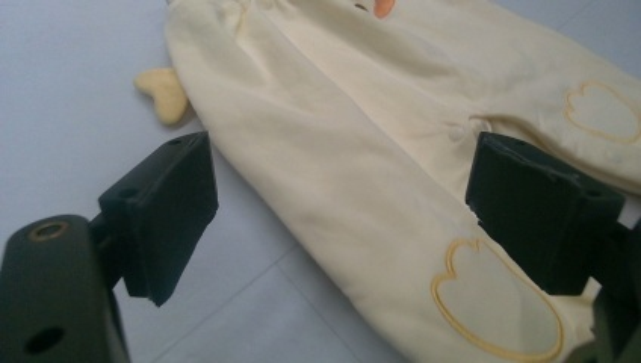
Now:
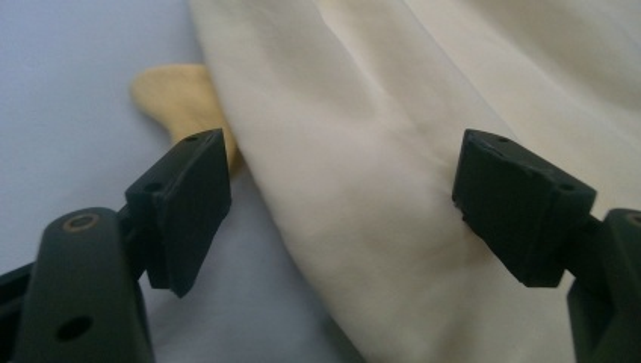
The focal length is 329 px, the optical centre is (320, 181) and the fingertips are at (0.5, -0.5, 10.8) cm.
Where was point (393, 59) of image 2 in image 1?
[278, 57]
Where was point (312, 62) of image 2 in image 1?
[231, 59]
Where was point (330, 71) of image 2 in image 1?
[241, 63]
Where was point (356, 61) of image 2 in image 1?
[257, 59]
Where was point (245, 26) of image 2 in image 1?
[197, 46]
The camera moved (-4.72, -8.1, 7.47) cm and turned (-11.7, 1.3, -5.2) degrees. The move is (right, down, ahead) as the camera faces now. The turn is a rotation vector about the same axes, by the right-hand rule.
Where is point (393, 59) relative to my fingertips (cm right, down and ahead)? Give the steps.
Match in image 1: (278, 57)
Lens distortion: small
With the camera's turn undone = (278, 57) rotated by (11.7, -1.3, 5.2) degrees = (281, -32)
Disparity in x = 281 - 393 = -112 px
Pixels from centre = 281 - 320 = -39 px
Depth = (focal length · move right - pixels from centre · move ahead) / disparity = (329 · (-4.72) - (-39) · 7.47) / (-112) = (-1552.88 - (-291.33)) / (-112) = -1261.55 / (-112) = 11.3 cm
Right of the camera = (x - centre x) · depth / focal length = (393 - 320) · 11.3 / 329 = 2.5 cm
Down from the camera = (y - centre y) · depth / focal length = (59 - 181) · 11.3 / 329 = -4.2 cm
From the fingertips = (right, down, depth) - fingertips = (2.5, -4.2, 11.3) - (0.5, -0.5, 10.8) = (2.0, -3.7, 0.5) cm
Would the fingertips close on that exact spot? no
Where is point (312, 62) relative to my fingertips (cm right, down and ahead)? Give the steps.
Match in image 1: (231, 59)
Lens distortion: small
With the camera's turn undone = (231, 59) rotated by (11.7, -1.3, 5.2) degrees = (229, -35)
Disparity in y = -35 - 62 = -97 px
Pixels from centre = -35 - 181 = -216 px
Depth = (focal length · move down - pixels from centre · move ahead) / disparity = (329 · (-8.1) - (-216) · 7.47) / (-97) = (-2664.9 - (-1613.52)) / (-97) = -1051.38 / (-97) = 10.8 cm
Right of the camera = (x - centre x) · depth / focal length = (312 - 320) · 10.8 / 329 = -0.3 cm
Down from the camera = (y - centre y) · depth / focal length = (62 - 181) · 10.8 / 329 = -3.9 cm
From the fingertips = (right, down, depth) - fingertips = (-0.3, -3.9, 10.8) - (0.5, -0.5, 10.8) = (-0.8, -3.4, 0.0) cm
Would the fingertips close on that exact spot? no
